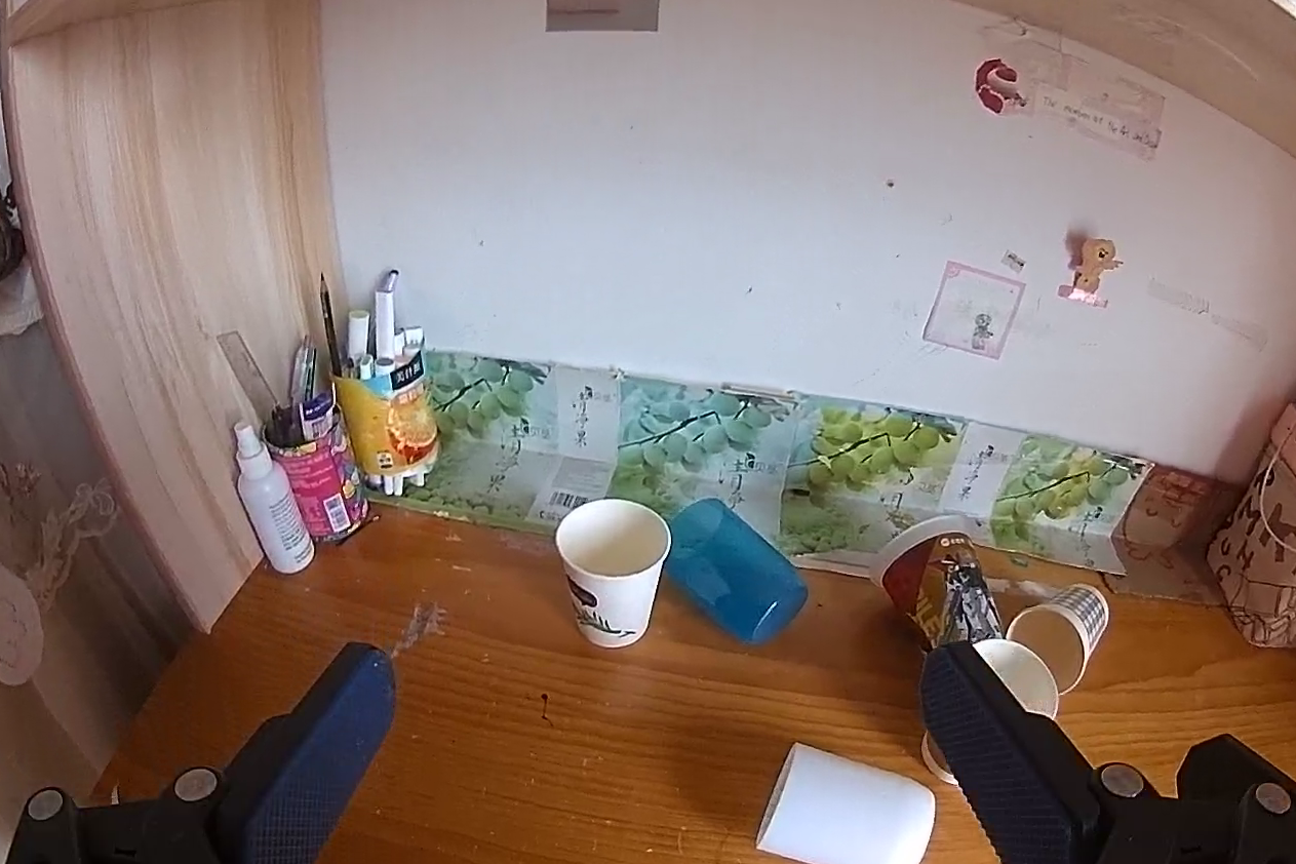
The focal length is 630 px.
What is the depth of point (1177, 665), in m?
0.405
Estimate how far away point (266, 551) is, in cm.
44.7
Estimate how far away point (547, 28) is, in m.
0.376
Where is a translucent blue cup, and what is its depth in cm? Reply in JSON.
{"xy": [743, 584], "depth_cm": 42.1}
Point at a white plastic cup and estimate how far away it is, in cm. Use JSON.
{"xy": [840, 815], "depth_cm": 28.3}
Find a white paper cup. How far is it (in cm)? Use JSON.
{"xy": [612, 542], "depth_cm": 43.5}
